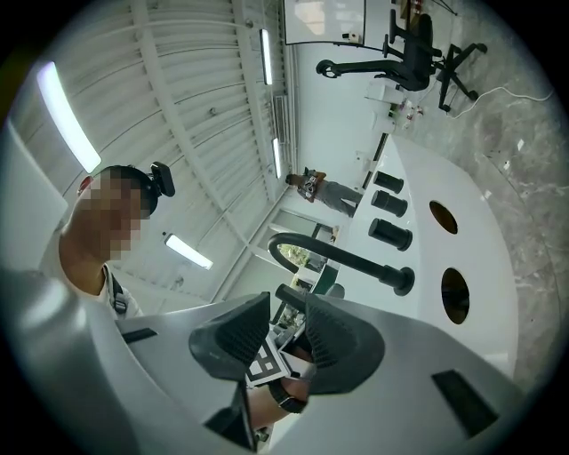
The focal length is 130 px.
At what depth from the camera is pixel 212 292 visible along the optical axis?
2952 millimetres

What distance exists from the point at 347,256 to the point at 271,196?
4.22m

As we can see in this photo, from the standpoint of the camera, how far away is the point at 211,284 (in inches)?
118.31

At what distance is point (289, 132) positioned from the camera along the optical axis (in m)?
3.32

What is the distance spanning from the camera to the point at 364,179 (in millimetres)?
3831

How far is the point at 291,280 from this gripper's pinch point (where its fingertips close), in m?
3.51

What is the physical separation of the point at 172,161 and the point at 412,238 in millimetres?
2387

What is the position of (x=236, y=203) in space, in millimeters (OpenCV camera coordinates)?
(-1230, -598, 2998)

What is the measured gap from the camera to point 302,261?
378.3 centimetres

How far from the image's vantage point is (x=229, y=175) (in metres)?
2.50

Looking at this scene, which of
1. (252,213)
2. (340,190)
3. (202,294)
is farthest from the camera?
(252,213)

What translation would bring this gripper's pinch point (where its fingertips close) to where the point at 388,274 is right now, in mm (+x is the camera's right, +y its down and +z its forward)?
(173, 21, 79)

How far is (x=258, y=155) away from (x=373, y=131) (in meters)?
3.05

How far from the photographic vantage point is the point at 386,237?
0.23m

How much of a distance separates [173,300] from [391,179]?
135.96 inches

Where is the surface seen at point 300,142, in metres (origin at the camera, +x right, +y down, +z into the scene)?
(0.372, -2.766, 3.819)

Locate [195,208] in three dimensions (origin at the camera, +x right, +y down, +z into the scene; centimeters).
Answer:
(-161.2, -36.3, 203.0)

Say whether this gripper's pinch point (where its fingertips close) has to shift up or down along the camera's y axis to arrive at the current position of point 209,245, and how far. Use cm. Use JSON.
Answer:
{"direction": "down", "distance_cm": 30.0}

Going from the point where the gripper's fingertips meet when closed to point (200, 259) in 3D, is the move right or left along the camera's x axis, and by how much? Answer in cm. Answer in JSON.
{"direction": "left", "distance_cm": 154.0}

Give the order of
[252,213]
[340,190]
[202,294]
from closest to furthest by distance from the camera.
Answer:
[340,190]
[202,294]
[252,213]

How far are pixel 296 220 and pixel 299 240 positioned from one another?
422.8 cm

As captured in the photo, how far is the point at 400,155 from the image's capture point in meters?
0.39

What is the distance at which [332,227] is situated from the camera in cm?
411.3

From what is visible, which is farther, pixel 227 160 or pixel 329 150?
pixel 329 150

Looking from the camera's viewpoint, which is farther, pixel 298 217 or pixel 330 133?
pixel 298 217

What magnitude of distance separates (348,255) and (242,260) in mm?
3764

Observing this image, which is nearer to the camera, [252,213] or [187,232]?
[187,232]
